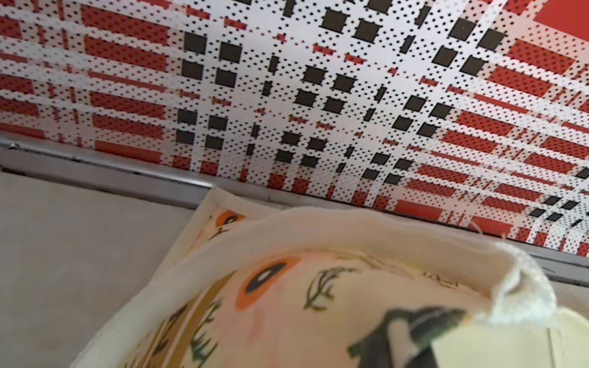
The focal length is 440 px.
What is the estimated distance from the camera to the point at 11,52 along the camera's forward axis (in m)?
0.45

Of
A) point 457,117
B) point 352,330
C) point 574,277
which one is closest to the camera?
point 352,330

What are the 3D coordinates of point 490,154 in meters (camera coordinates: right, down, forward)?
(0.236, -0.032, 0.499)

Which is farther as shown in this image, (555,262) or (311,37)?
(555,262)

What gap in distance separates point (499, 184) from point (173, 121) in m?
0.40

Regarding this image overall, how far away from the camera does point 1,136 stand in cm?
53.9

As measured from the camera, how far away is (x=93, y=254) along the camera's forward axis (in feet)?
1.57

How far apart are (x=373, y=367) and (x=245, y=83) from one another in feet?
1.29

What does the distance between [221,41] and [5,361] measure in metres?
0.29

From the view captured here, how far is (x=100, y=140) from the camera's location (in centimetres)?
54.4

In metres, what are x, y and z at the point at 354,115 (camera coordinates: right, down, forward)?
(0.068, -0.069, 0.474)

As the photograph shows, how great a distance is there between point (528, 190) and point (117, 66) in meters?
0.50

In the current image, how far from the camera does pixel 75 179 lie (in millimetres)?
526

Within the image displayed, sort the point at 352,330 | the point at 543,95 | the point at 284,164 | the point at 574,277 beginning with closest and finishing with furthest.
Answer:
the point at 352,330 < the point at 543,95 < the point at 284,164 < the point at 574,277

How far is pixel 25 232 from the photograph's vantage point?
1.564 feet

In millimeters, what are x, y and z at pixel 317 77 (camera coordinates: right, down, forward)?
(25, -99, 434)

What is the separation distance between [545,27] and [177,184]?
0.42 meters

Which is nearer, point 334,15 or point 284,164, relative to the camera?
point 334,15

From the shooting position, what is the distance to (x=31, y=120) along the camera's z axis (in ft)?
1.72

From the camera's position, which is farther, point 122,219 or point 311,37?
point 122,219

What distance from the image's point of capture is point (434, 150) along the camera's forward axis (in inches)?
20.01

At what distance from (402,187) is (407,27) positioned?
24.9cm

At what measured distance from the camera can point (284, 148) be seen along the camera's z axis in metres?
0.53
